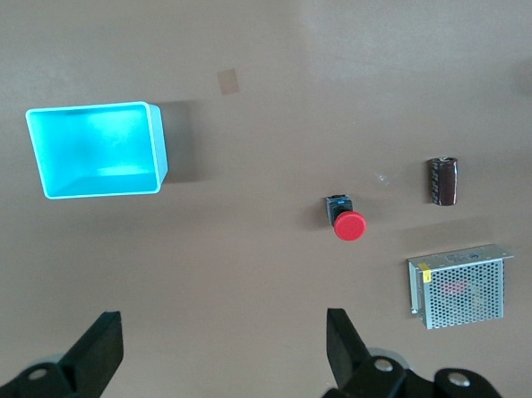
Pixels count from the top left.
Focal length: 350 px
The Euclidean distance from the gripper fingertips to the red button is 29.1 cm.
